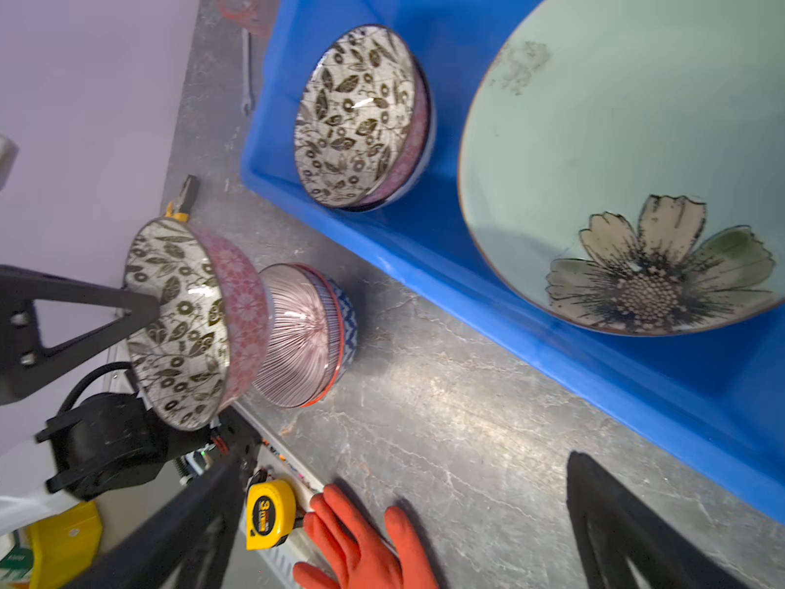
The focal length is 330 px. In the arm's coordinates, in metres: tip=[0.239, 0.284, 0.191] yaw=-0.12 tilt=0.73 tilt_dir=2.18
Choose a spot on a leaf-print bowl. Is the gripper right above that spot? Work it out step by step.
Leaf-print bowl: pixel (364, 125)
Going straight down, the gripper lands at: (521, 366)
Offset right in the picture: about -0.117 m
Offset up in the picture: about 0.186 m
Picture right, in the arm's axes = (cos(yaw), sin(yaw)) = (cos(-0.12), sin(-0.12)) = (0.993, -0.120)
Picture up, in the arm's axes = (-sin(yaw), cos(yaw)) = (0.120, 0.993)
Move = offset right * picture right + offset up * picture up = -0.117 * (0.993, -0.120) + 0.186 * (0.120, 0.993) = (-0.094, 0.199) m
Target = tip + move = (0.239, 0.284) + (-0.094, 0.199) = (0.145, 0.483) m
Length of the move = sqrt((-0.094)^2 + 0.199^2) = 0.220 m
Lined up (within 0.02 m)? 0.220 >= 0.02, so no
